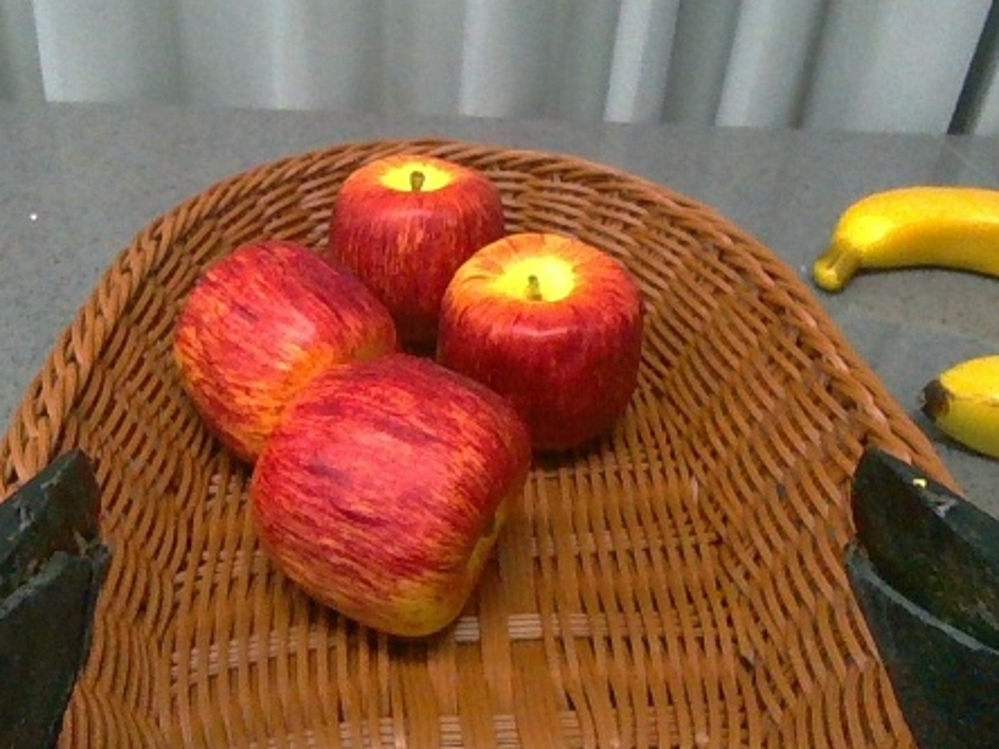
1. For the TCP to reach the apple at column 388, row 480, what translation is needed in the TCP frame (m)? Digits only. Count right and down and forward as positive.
[-0.007, +0.082, +0.085]
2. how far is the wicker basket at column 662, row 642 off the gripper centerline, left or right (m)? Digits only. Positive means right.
+0.070
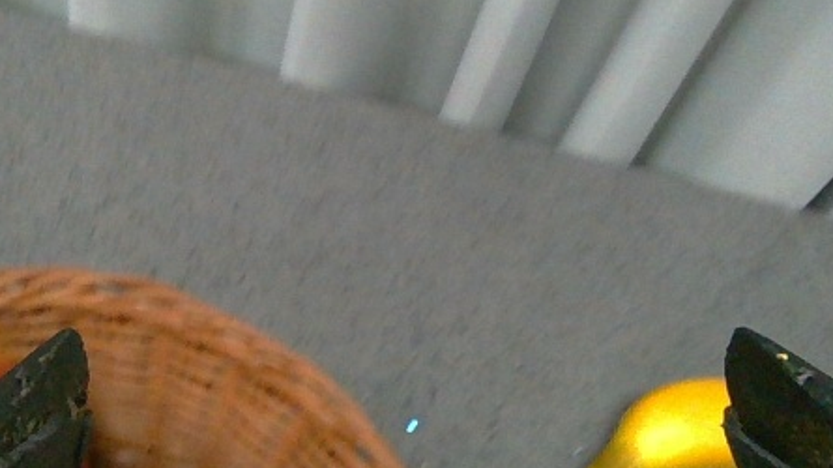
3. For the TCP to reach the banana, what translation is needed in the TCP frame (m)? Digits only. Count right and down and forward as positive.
[+0.125, +0.172, +0.125]
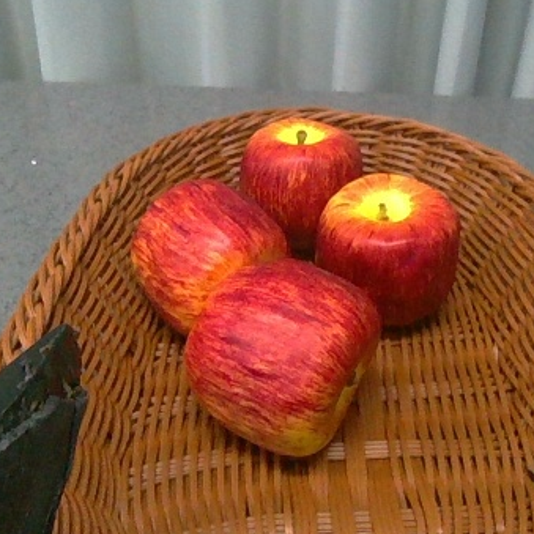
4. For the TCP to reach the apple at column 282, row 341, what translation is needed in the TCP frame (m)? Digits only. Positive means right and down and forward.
[-0.007, +0.081, +0.086]
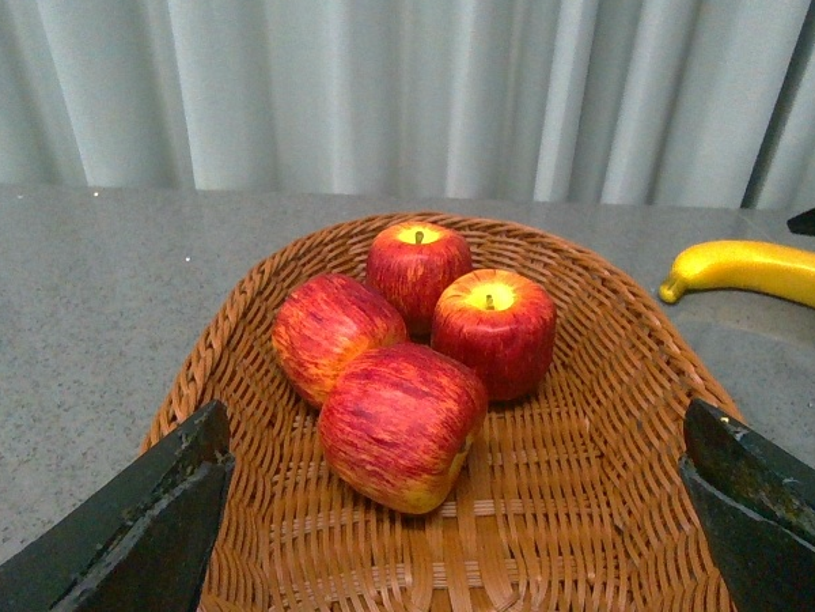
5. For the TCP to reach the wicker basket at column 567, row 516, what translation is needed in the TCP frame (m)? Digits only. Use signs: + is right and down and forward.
[+0.067, +0.140, +0.084]
